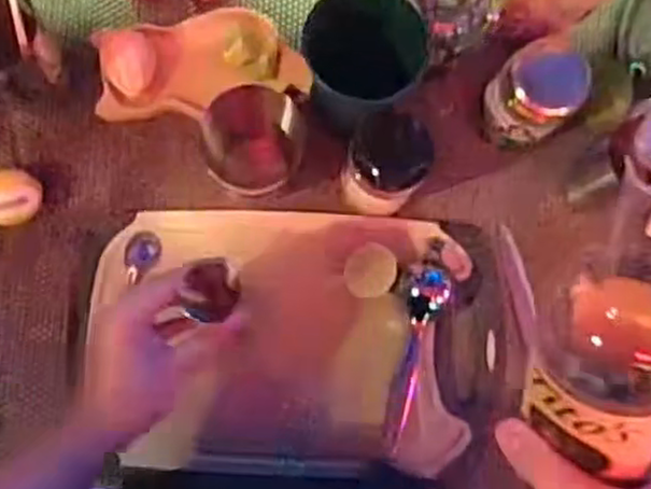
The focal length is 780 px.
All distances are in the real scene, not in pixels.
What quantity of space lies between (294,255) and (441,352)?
0.17m

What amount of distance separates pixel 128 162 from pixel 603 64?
1.542ft

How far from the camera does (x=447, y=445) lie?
2.303 ft

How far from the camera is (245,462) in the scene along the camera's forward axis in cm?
66.4

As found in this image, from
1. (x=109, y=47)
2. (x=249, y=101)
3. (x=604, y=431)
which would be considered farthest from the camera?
(x=109, y=47)

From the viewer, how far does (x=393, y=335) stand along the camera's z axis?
704 millimetres

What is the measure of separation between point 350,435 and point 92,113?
39.5 centimetres

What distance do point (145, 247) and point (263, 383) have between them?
17.1cm

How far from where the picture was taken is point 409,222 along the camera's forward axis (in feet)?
2.44

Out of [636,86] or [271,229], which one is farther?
[636,86]

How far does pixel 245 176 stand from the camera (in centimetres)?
66.3

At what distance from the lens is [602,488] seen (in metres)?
0.39

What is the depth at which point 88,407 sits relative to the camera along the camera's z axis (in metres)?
0.56

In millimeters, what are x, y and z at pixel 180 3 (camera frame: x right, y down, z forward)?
(-148, -245, 781)

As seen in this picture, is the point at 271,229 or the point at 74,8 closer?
the point at 271,229

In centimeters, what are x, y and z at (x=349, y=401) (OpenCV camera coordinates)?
(2.0, 13.8, 69.1)

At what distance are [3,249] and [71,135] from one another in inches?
5.05

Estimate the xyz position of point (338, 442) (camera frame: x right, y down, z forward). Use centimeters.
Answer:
(1.1, 17.2, 68.2)

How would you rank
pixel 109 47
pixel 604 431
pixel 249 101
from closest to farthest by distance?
pixel 604 431
pixel 249 101
pixel 109 47

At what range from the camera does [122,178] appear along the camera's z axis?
76.2 cm

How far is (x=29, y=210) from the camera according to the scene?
27.98 inches

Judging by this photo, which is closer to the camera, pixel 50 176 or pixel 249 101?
pixel 249 101
